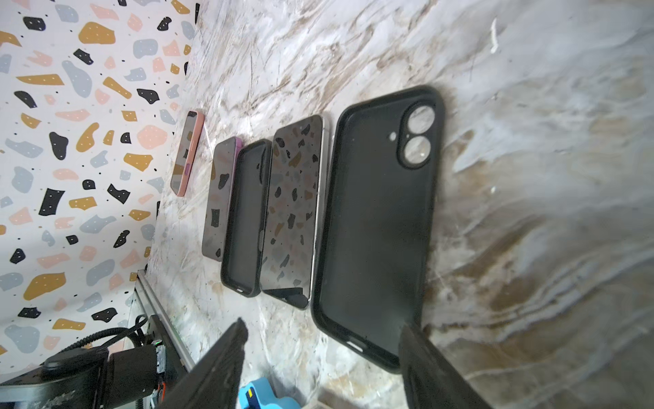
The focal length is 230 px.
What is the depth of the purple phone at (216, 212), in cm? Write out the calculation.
Real span ≈ 14.6 cm
Edge pixels: (208, 257), (230, 138)
Apparent span = √((230 − 208)² + (257 − 138)²) = 121 px
Distance = focal length × real span ÷ apparent span = 230 × 14.6 ÷ 121 = 27.8 cm
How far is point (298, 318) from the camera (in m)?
0.183
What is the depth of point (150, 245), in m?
0.587
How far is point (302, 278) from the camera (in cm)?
17.8
